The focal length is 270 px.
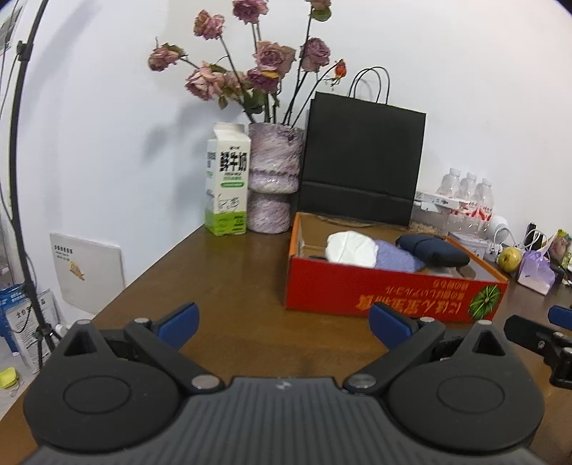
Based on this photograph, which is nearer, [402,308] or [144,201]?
[402,308]

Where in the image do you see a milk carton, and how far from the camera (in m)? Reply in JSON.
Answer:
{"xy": [227, 181], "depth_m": 0.522}

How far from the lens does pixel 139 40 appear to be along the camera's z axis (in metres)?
0.564

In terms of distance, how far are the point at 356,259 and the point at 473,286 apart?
0.176 metres

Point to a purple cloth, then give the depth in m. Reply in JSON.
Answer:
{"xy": [397, 256], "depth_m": 0.395}

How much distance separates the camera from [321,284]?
0.304 meters

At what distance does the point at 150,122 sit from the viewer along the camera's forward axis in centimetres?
65.0

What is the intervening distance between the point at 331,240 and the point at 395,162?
0.909 feet

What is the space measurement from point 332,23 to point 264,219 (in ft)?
1.832

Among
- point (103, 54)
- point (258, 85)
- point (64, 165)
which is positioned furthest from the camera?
point (64, 165)

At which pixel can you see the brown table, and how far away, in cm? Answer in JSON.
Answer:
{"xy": [229, 272], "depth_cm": 40.1}

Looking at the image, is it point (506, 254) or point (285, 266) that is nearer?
point (285, 266)

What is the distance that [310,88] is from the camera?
59.6 cm

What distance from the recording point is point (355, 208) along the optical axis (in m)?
0.568

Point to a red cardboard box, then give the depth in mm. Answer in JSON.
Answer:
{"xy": [379, 290], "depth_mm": 301}

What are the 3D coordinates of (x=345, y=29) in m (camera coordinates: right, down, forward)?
(0.163, -0.552, 0.533)

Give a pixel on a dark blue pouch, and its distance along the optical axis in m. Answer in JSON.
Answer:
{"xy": [431, 249], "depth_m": 0.349}

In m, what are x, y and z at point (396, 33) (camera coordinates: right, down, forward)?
(0.306, -0.560, 0.518)

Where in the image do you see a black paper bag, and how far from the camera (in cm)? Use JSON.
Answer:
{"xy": [361, 165], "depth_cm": 54.0}

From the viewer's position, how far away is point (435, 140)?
60.5cm

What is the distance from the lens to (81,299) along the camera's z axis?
86.4 cm

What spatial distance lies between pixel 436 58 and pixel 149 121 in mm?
840

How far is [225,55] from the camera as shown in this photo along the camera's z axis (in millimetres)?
580
